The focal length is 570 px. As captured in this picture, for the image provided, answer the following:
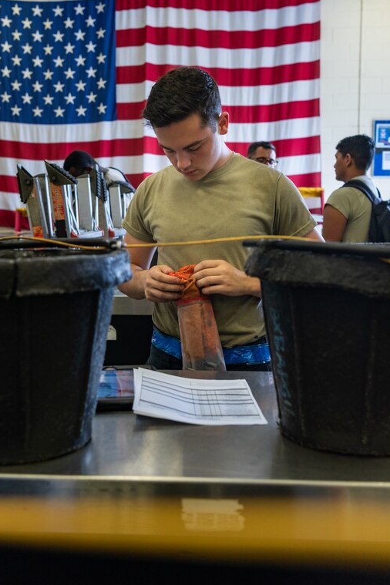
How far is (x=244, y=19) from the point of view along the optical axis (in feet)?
18.6

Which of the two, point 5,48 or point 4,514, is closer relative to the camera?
point 4,514

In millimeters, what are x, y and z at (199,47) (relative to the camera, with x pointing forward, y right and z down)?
(5709, 42, -2457)

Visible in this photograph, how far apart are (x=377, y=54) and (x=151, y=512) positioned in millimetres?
5967

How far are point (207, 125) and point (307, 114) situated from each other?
4542 mm

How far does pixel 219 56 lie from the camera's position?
5715 mm

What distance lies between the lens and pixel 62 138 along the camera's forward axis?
5970 millimetres

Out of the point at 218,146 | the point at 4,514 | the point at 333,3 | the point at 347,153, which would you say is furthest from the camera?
the point at 333,3

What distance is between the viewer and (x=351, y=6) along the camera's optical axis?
5.65 meters

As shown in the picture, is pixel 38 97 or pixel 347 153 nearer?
pixel 347 153

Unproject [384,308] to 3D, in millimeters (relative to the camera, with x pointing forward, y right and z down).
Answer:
(634, 210, 18)

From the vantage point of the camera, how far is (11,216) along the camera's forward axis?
6.06 metres

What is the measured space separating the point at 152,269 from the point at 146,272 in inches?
8.7

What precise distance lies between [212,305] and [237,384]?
0.49m

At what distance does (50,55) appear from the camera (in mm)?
5881

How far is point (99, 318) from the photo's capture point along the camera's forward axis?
2.30 feet

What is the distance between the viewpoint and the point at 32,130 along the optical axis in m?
5.98

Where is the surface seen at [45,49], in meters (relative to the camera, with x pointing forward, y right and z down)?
(5.86, -1.54, -2.51)

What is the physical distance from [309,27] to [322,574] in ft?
19.0

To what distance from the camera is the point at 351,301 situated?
2.11 ft

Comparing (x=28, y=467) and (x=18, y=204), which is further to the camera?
(x=18, y=204)

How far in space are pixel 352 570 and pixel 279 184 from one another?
1091 mm

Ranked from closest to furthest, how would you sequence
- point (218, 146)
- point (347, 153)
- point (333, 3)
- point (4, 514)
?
1. point (4, 514)
2. point (218, 146)
3. point (347, 153)
4. point (333, 3)
